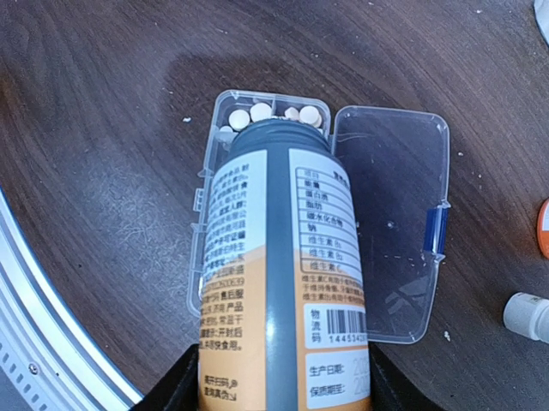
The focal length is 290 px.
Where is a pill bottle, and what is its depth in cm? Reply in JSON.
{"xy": [285, 342], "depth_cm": 6.1}
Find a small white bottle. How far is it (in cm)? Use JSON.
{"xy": [519, 312], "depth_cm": 14.5}
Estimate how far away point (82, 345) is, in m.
0.159
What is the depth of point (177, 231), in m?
0.166
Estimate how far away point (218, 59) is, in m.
0.173
